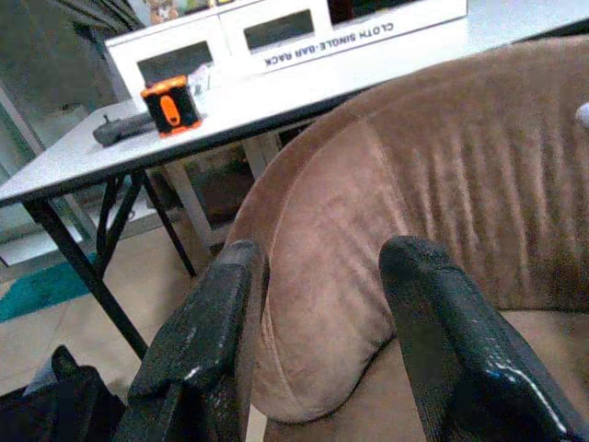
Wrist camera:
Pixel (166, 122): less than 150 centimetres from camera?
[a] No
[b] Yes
b
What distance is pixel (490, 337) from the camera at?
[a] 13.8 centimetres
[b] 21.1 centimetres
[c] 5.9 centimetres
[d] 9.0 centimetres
c
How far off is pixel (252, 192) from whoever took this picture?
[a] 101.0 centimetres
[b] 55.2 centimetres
b
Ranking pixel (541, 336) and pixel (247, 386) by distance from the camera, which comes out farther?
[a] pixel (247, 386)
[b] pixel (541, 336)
b
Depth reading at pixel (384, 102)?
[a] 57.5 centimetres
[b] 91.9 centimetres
a
